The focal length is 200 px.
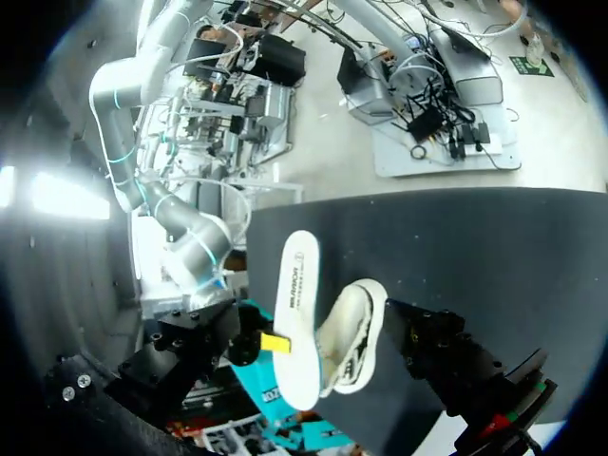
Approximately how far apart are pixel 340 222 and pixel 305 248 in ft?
0.551

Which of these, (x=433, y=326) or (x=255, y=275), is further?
(x=255, y=275)

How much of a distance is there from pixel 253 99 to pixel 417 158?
1615 millimetres

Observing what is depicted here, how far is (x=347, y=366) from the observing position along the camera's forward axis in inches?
10.55

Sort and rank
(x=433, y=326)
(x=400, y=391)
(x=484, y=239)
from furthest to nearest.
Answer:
(x=400, y=391) > (x=484, y=239) > (x=433, y=326)

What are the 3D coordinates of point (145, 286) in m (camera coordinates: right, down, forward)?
(-5.022, 1.524, 4.334)

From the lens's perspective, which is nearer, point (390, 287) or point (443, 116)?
point (390, 287)

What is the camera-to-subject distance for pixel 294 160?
1.769 metres

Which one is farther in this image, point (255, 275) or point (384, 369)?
point (255, 275)

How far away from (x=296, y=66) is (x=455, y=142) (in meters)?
1.775

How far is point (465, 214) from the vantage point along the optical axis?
0.677 feet

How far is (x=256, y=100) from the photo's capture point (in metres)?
1.567

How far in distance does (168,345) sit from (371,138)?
131.6cm

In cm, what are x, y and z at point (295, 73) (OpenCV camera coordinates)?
(-17.4, -165.7, 155.1)

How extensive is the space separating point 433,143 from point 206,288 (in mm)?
1038

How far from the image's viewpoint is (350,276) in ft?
1.229

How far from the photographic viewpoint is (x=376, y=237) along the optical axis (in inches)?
12.77

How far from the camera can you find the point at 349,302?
1.057 feet

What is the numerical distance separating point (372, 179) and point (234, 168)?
2556 millimetres

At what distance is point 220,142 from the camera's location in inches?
115.54

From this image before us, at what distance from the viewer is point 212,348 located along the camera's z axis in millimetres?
75

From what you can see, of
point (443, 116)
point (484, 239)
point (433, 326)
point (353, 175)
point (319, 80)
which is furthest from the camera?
point (319, 80)

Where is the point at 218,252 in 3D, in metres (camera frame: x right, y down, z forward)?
(-0.211, 0.037, 0.412)
